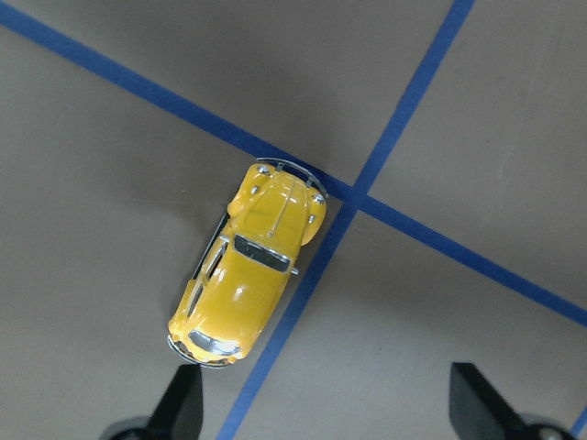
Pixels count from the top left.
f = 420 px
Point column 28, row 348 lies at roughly 0.243 meters from the camera.
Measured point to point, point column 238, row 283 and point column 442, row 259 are 0.133 meters apart.
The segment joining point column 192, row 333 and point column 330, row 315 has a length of 0.088 meters.
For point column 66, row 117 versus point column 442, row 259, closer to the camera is point column 66, row 117.
